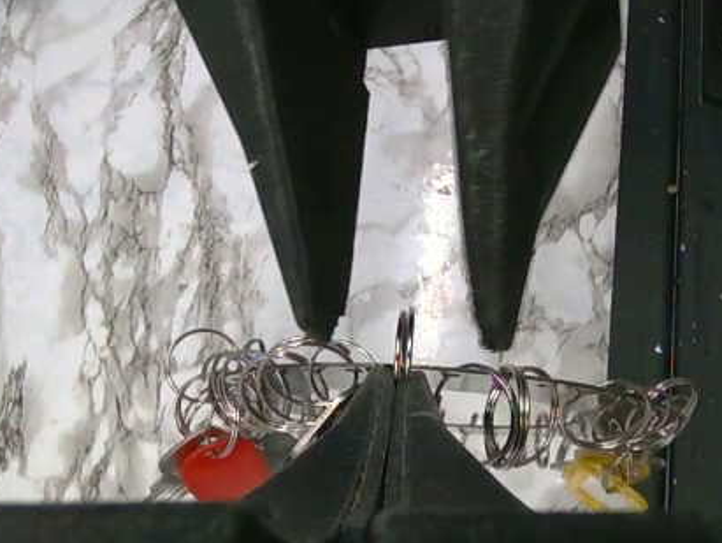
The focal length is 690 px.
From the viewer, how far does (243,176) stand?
480 mm

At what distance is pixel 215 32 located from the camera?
0.12 metres

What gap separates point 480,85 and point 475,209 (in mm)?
21

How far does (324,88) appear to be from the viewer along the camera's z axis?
0.15 metres

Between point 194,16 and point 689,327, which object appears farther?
point 689,327

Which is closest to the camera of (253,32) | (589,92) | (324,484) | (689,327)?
(324,484)

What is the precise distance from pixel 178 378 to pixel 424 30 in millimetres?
335

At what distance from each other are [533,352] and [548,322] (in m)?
0.02

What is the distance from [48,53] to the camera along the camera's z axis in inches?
21.64

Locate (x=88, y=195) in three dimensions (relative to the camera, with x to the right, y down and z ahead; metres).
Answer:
(-0.190, -0.052, 0.504)

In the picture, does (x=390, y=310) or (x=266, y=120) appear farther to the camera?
(x=390, y=310)

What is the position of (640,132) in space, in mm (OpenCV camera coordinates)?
(180, -90, 431)

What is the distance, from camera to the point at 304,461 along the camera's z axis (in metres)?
0.09

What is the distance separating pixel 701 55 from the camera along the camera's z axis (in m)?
0.43

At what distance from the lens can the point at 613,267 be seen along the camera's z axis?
40.5 centimetres

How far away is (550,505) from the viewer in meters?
0.37

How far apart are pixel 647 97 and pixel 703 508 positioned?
256 millimetres
